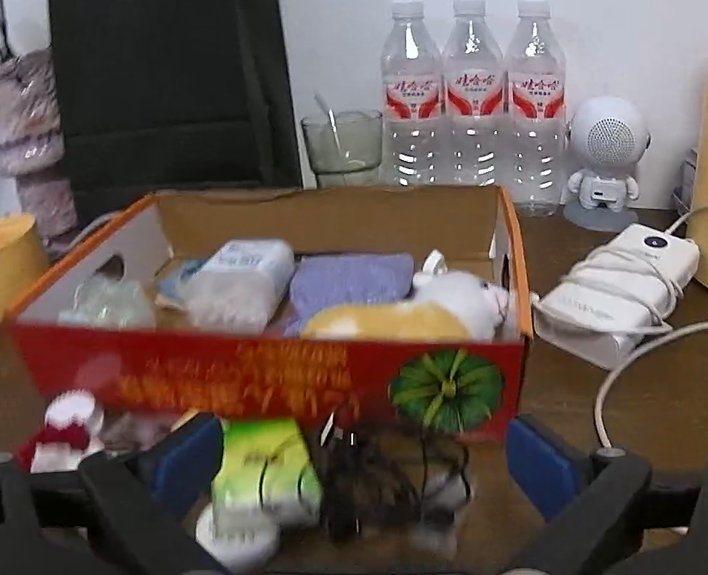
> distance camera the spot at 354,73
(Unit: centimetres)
57.6cm
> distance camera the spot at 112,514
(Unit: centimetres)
7.0cm
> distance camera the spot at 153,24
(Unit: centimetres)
48.3cm
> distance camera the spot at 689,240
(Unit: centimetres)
41.2cm
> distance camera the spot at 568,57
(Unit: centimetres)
51.3cm
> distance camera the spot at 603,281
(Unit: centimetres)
36.1cm
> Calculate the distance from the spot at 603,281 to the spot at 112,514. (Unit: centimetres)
36.0cm
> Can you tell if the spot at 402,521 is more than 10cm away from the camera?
yep
